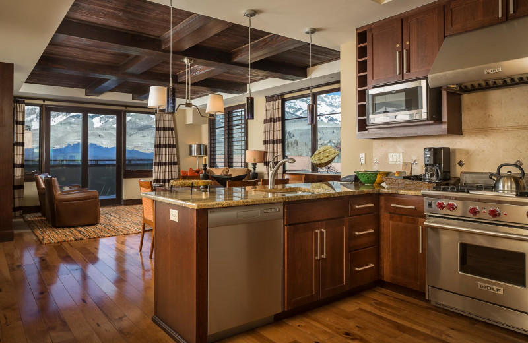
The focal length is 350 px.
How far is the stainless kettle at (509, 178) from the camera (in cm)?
250.0
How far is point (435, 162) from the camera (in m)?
3.217
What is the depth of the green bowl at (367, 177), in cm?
355.5
